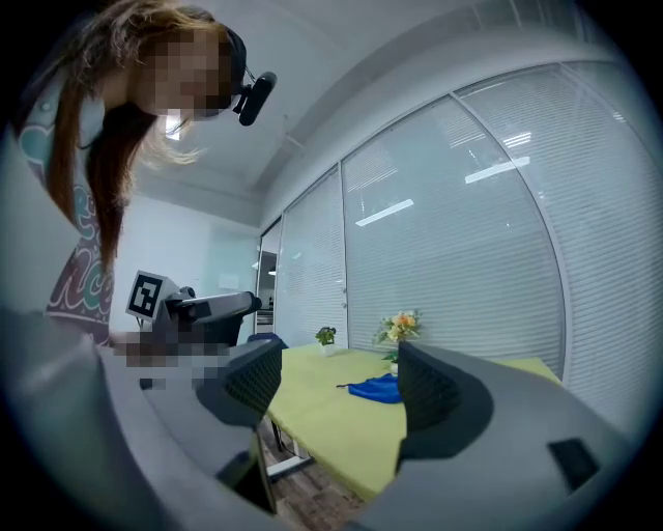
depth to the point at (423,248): 70.6 centimeters.
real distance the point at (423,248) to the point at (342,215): 66.2 centimeters.
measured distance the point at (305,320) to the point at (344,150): 159.4 centimeters.
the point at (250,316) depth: 224.7 centimeters.
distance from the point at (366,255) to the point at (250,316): 219.3 centimeters.
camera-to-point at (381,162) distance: 97.4 centimeters.
